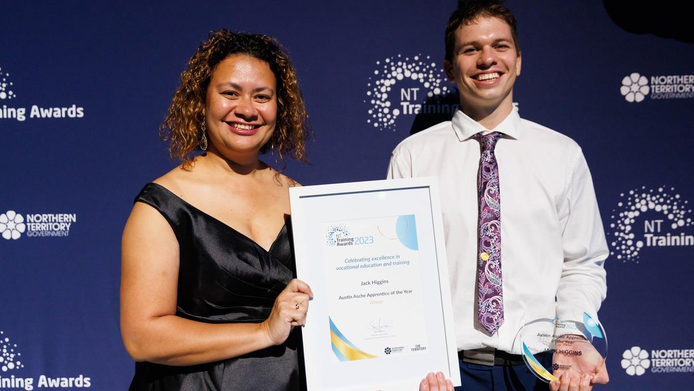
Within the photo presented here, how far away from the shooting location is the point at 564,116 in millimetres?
2565

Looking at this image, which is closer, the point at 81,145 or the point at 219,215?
the point at 219,215

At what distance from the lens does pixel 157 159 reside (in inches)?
105

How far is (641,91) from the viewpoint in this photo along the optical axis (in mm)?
2582

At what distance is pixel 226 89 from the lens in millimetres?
1579

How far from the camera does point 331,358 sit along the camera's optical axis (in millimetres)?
1513

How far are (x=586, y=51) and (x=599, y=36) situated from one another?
96mm

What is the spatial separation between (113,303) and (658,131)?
2.85 meters

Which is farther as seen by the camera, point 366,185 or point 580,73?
point 580,73

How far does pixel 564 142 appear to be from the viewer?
1.83 m

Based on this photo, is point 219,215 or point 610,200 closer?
point 219,215

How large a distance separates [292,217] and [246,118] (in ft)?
1.09

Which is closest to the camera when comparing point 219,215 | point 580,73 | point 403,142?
point 219,215

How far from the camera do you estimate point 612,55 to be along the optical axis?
8.39ft

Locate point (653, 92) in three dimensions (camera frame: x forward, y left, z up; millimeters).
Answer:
(2588, -1494, 503)

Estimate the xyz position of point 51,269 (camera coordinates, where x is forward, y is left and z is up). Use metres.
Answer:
(2.70, 1.50, -0.38)

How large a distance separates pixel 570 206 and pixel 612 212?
988 mm

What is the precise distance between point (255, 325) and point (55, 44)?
2.00 m

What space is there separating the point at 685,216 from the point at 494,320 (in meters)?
1.56

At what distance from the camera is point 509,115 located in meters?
1.84

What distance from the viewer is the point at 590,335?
1614mm

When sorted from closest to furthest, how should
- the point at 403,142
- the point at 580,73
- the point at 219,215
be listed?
the point at 219,215
the point at 403,142
the point at 580,73

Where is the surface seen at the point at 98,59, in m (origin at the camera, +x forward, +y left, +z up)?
(2.63, 1.23, 0.67)
